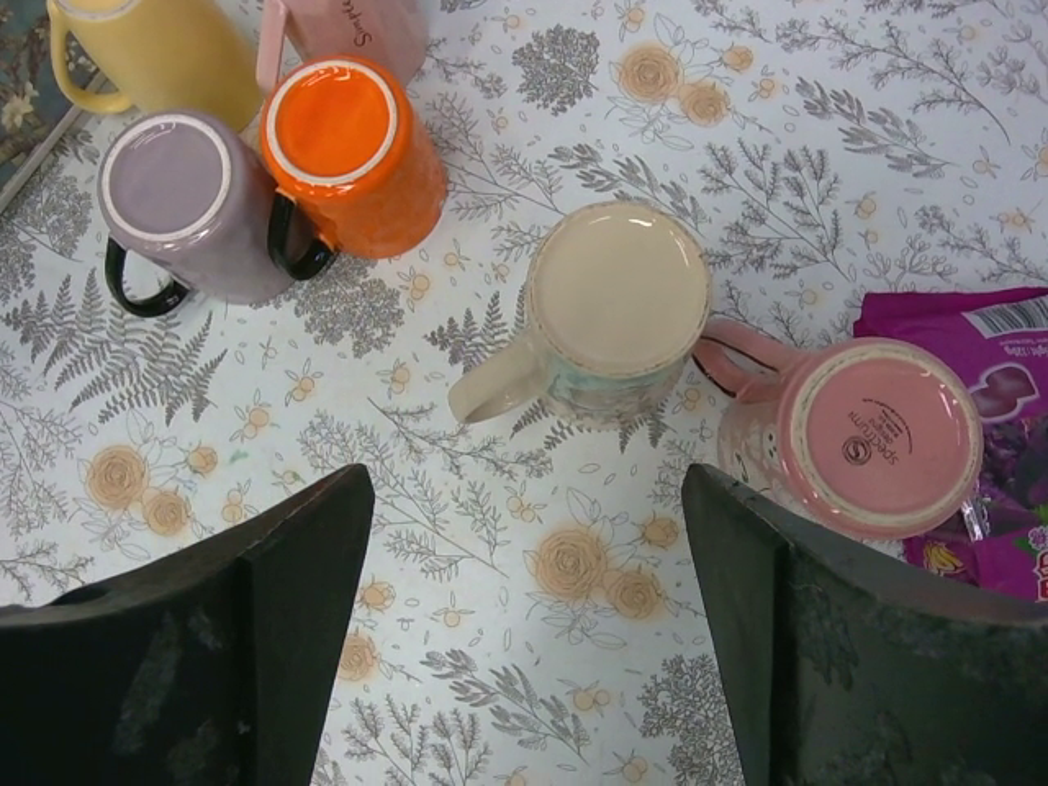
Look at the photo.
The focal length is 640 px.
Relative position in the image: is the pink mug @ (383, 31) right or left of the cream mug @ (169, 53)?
Right.
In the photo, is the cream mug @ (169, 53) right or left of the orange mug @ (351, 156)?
Left.
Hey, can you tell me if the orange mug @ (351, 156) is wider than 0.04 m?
Yes.
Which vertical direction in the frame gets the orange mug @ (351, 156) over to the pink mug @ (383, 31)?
Up.
